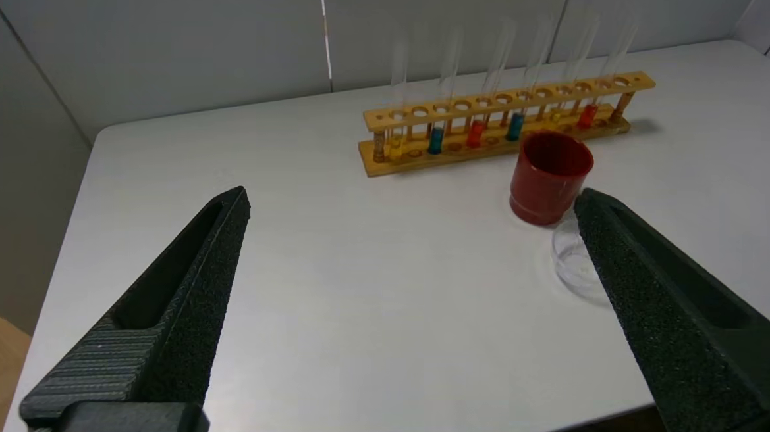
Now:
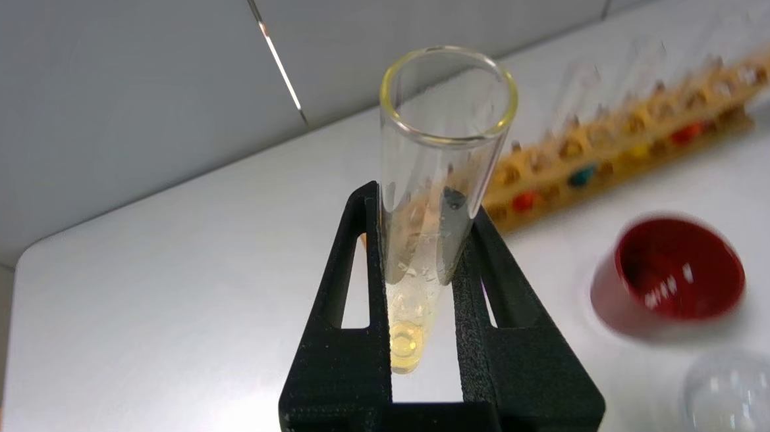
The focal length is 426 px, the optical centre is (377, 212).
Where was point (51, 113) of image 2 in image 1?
[173, 22]
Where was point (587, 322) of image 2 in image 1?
[505, 215]
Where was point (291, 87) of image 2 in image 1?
[329, 58]
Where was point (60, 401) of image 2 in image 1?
[114, 217]
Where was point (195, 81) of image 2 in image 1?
[269, 29]
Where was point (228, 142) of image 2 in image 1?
[274, 85]
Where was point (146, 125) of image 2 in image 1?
[226, 52]
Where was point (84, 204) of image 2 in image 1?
[158, 103]
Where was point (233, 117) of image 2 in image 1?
[284, 65]
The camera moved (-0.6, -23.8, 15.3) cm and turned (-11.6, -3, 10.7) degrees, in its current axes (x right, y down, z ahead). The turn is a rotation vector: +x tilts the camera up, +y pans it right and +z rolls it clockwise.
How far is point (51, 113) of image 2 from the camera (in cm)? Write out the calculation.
Same point in image 1: (173, 22)
Lens distortion: small
With the camera's turn undone = (173, 22) rotated by (11.6, 3, -10.7) degrees = (137, -40)
Disparity in y = -40 - 113 = -153 px
Pixels from centre = -40 - 212 = -252 px
Depth = (focal length * move down - pixels from centre * move ahead) / disparity = (426 * (-23.8) - (-252) * 15.3) / (-153) = (-10138.8 - (-3855.6)) / (-153) = -6283.2 / (-153) = 41.1 cm
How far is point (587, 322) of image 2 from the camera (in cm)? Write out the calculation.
Same point in image 1: (505, 215)
Lens distortion: small
With the camera's turn undone = (505, 215) rotated by (11.6, 3, -10.7) degrees = (523, 100)
Disparity in y = 100 - 322 = -222 px
Pixels from centre = 100 - 212 = -112 px
Depth = (focal length * move down - pixels from centre * move ahead) / disparity = (426 * (-23.8) - (-112) * 15.3) / (-222) = (-10138.8 - (-1713.6)) / (-222) = -8425.2 / (-222) = 38.0 cm
